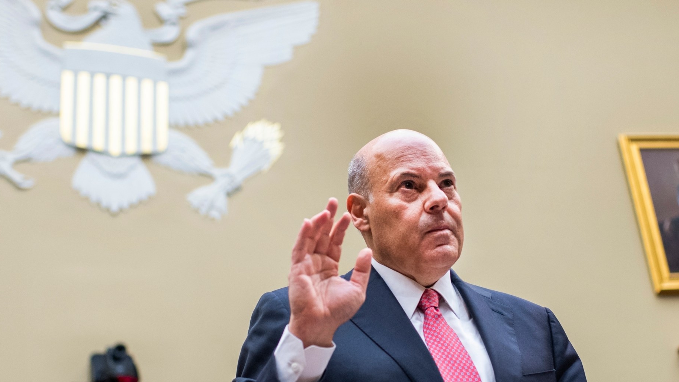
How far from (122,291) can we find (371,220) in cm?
380

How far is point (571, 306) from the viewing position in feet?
20.4

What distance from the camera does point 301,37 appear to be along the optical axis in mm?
6844

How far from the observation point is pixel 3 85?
6100 mm

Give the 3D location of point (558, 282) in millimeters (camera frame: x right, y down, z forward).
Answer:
(1833, 768, 6297)

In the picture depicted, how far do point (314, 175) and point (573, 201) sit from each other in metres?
2.29

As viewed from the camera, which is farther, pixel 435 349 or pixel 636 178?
pixel 636 178

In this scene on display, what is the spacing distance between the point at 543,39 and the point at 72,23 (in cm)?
421

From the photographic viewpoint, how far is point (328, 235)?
1828 mm

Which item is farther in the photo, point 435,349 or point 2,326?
point 2,326

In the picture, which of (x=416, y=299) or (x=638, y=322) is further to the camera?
(x=638, y=322)

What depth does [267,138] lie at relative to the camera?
641cm

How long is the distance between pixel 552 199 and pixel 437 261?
15.4ft

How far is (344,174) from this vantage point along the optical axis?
6.42 m

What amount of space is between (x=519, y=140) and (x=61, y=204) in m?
3.84

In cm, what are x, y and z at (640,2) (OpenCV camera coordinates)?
(303, -191, 760)

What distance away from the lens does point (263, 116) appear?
21.3 feet

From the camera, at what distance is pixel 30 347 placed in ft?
17.9

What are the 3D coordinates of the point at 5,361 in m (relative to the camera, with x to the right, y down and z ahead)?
(-2.30, 1.18, 5.40)

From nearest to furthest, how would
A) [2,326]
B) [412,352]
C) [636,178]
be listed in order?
[412,352] → [2,326] → [636,178]

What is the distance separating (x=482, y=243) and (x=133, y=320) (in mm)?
2817

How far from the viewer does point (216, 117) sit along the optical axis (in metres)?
6.40

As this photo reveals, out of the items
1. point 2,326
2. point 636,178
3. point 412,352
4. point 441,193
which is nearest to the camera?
point 412,352
